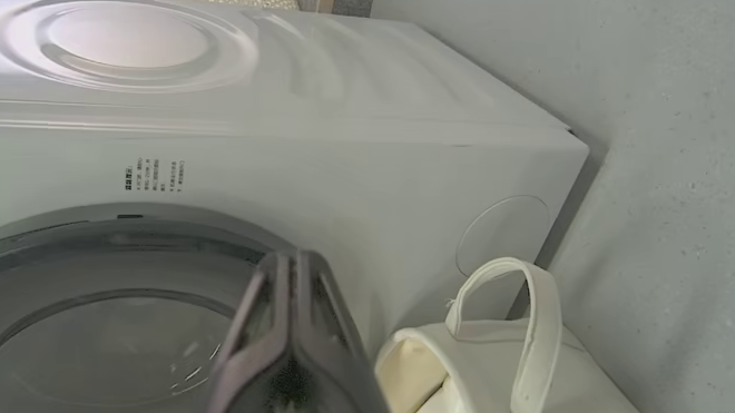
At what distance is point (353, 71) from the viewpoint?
61.3cm

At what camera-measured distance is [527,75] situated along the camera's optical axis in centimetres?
71.0

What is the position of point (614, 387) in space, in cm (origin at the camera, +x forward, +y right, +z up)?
(55.8, 23.1, -17.2)

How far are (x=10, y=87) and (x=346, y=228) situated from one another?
0.316 meters

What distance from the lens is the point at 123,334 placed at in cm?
55.4

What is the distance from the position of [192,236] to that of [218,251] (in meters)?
0.026

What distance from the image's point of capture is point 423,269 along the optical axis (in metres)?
0.605

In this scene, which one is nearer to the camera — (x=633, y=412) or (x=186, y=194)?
(x=186, y=194)

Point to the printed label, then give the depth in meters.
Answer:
(153,175), 0.432 meters

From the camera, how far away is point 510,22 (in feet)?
2.423

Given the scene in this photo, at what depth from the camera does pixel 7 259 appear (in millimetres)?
399

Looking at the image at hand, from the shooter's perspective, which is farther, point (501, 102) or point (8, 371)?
point (501, 102)

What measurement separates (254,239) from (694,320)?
38.7 cm

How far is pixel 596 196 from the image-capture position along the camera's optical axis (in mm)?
613

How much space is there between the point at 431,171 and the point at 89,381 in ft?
1.428

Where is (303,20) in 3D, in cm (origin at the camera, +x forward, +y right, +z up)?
(74.3, -8.9, 25.7)

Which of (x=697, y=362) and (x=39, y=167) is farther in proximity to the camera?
(x=697, y=362)

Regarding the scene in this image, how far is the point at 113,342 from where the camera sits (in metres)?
0.559
